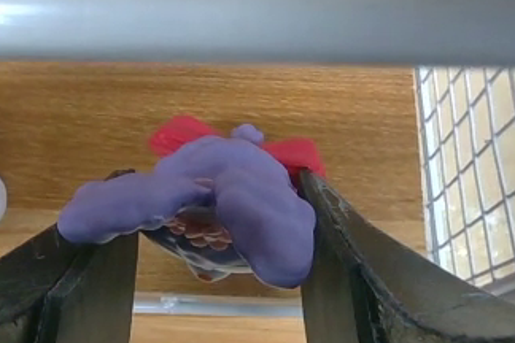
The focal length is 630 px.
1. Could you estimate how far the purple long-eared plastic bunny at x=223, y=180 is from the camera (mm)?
Roughly 118 millimetres
